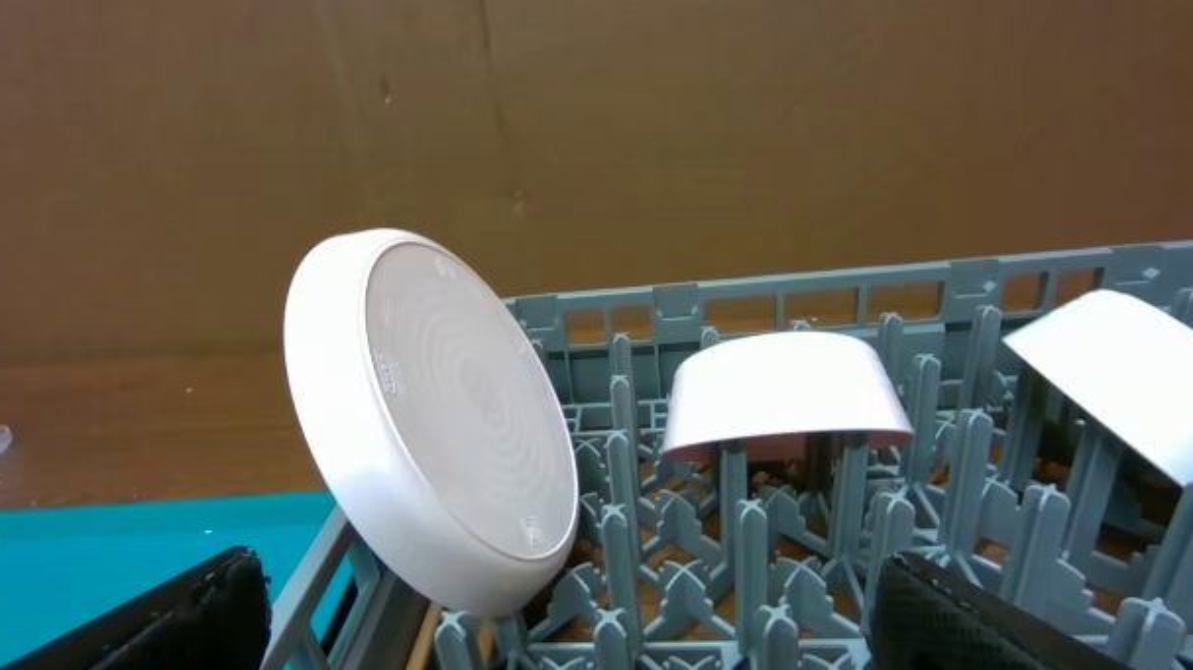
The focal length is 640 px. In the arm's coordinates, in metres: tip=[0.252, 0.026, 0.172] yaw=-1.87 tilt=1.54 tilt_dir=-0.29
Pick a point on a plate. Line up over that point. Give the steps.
Plate: pixel (439, 443)
Where the gripper would land: below the picture
Offset right in the picture ≈ -0.057 m
Offset up in the picture ≈ 0.131 m
Picture right, in the arm's axes = (cos(yaw), sin(yaw)) = (cos(-1.87), sin(-1.87)) = (-0.295, -0.956)
Picture up, in the arm's axes = (-sin(yaw), cos(yaw)) = (0.956, -0.295)
Move = offset right × picture right + offset up × picture up = -0.057 × (-0.295, -0.956) + 0.131 × (0.956, -0.295) = (0.142, 0.016) m
Goal = tip + move = (0.252, 0.026) + (0.142, 0.016) = (0.394, 0.042) m
Length of the move = √(0.142² + 0.016²) = 0.143 m
Lined up before the move (within 0.02 m)? 0.143 ≥ 0.02, so no
